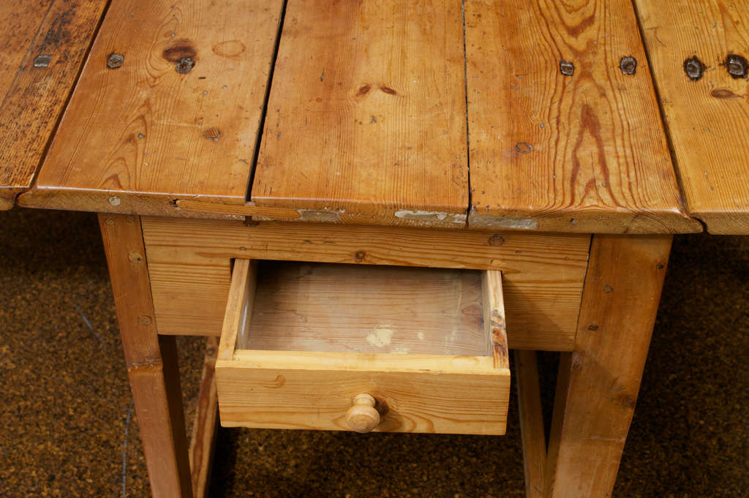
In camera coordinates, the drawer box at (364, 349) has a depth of 1.24 m.
